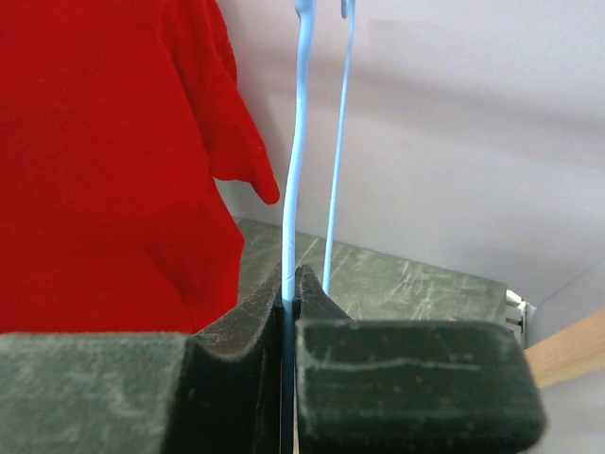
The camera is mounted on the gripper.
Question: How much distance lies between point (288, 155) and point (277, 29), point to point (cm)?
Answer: Around 18.2 cm, point to point.

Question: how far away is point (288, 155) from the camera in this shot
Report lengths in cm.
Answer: Roughly 51.6 cm.

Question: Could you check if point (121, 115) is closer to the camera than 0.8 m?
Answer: Yes

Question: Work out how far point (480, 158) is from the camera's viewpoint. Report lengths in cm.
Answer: It's 41.8 cm away.

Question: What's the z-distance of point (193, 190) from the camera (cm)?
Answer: The depth is 43.0 cm.

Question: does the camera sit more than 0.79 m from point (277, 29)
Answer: No

